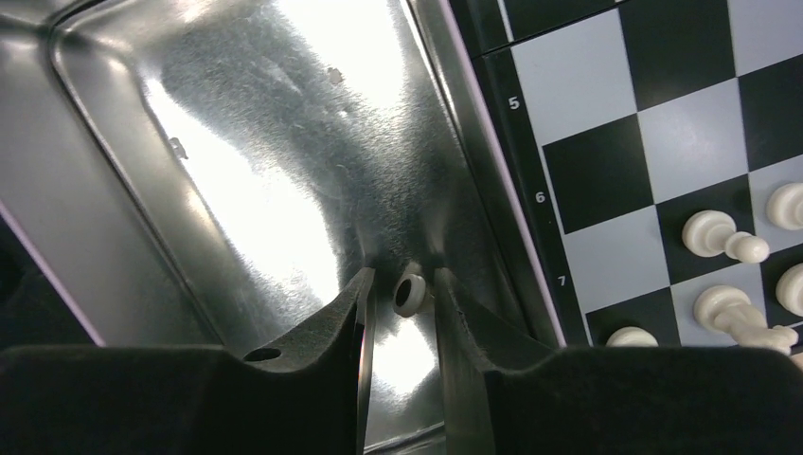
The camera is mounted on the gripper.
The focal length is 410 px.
Q: From this photo, how wide is the white pawn at (712, 237), in millimetres?
A: 12 mm
